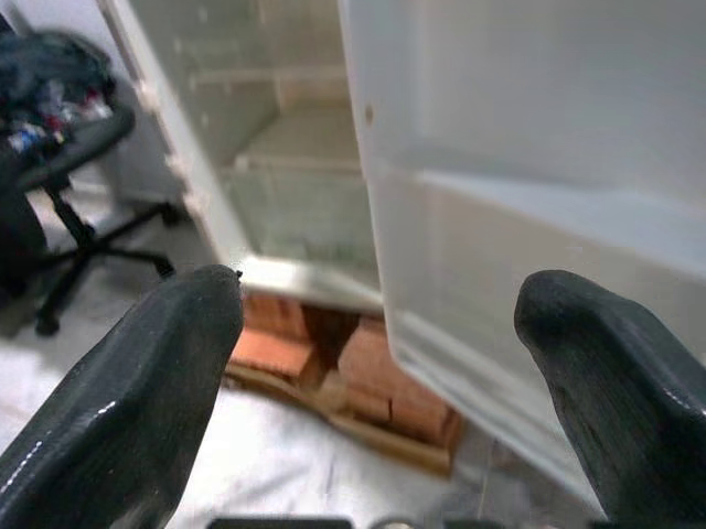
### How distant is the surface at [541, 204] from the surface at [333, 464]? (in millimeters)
About 680 mm apart.

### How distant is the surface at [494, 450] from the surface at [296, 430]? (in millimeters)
About 394 mm apart.

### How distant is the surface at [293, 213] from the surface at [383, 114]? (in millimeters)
About 467 mm apart.

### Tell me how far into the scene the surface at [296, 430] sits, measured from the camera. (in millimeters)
Roughly 927 mm.

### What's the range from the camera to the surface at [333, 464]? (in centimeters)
Maybe 86.4 cm.

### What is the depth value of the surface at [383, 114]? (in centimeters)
I'd estimate 43.6 cm.

